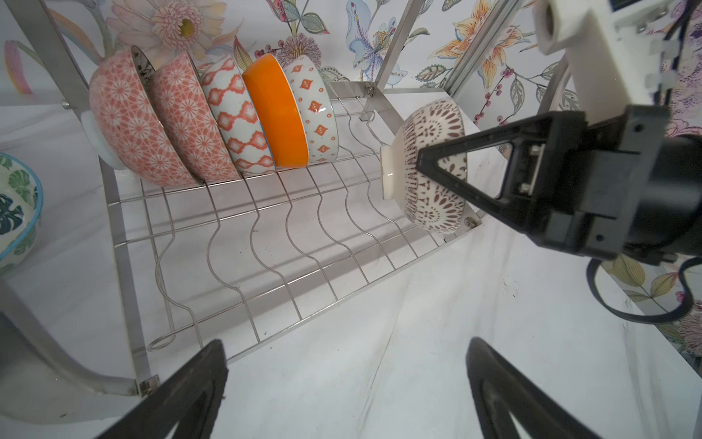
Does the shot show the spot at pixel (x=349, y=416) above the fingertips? no
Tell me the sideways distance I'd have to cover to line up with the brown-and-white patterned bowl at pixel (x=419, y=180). right by 0.050 meters
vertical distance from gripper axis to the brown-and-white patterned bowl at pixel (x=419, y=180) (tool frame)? up by 0.029 meters
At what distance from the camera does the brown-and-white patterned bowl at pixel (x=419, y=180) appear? 0.174 meters
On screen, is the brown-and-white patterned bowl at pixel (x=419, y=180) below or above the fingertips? above
